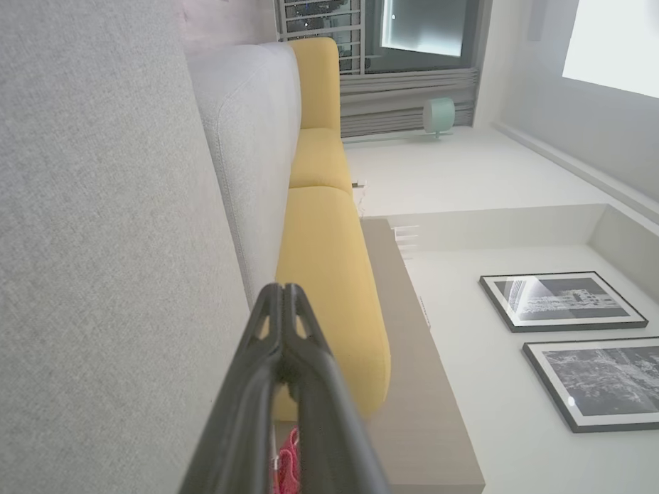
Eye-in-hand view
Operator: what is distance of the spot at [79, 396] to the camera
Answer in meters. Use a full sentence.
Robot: The spot at [79, 396] is at a depth of 0.159 meters.
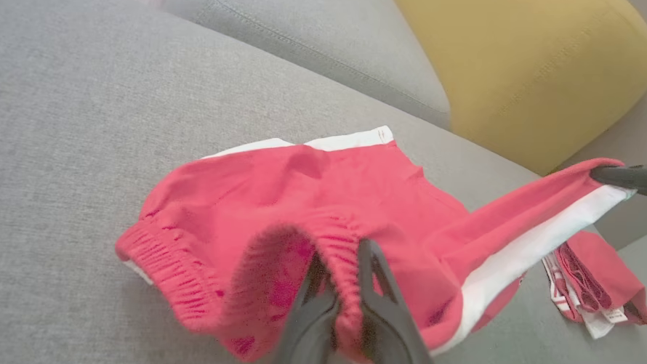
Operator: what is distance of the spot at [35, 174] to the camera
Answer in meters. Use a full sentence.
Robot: The spot at [35, 174] is at a depth of 0.196 meters.
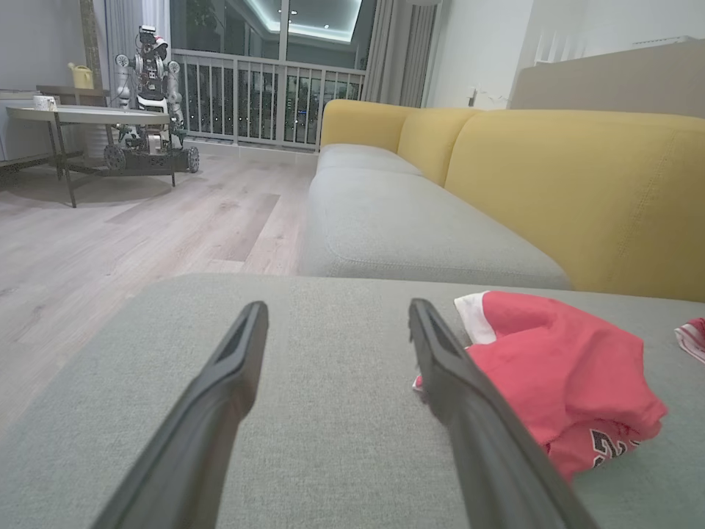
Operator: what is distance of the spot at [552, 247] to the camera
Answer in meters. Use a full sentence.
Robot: The spot at [552, 247] is at a depth of 0.924 meters.
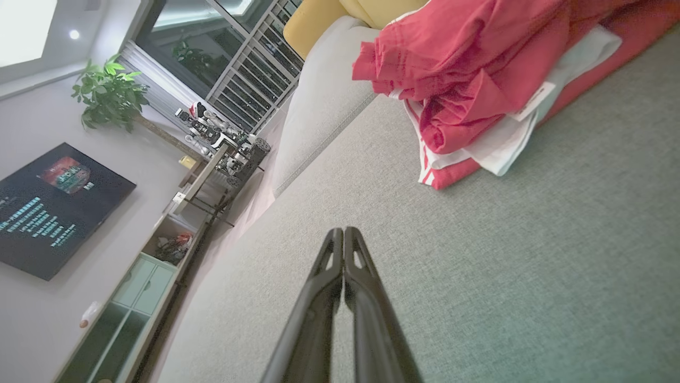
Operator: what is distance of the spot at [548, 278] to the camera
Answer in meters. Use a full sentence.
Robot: The spot at [548, 278] is at a depth of 0.131 meters.
